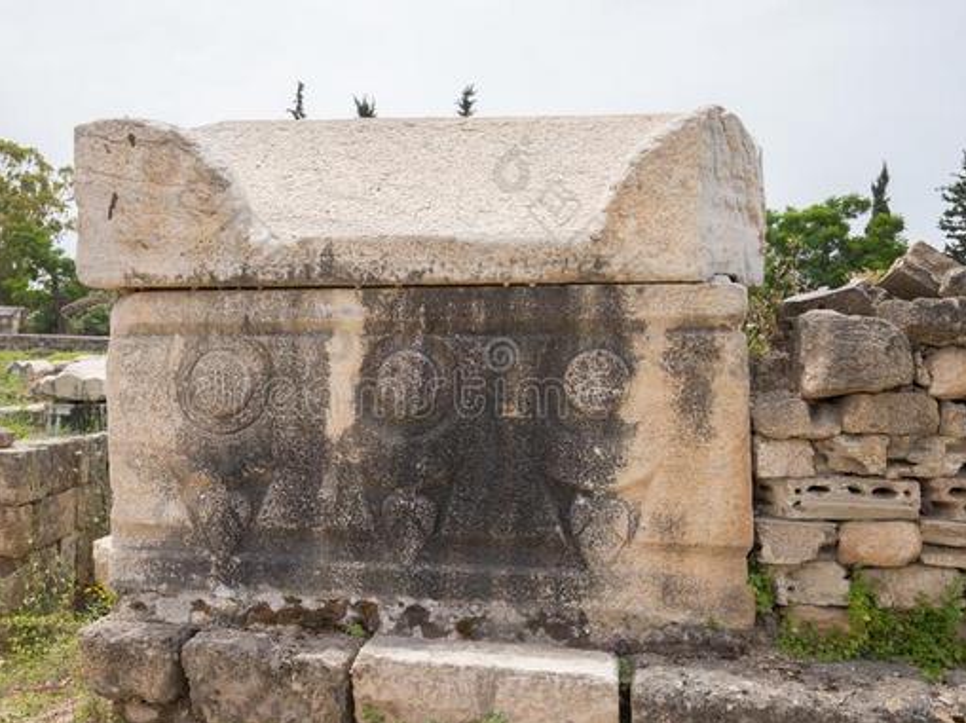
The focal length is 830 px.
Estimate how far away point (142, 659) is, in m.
2.64
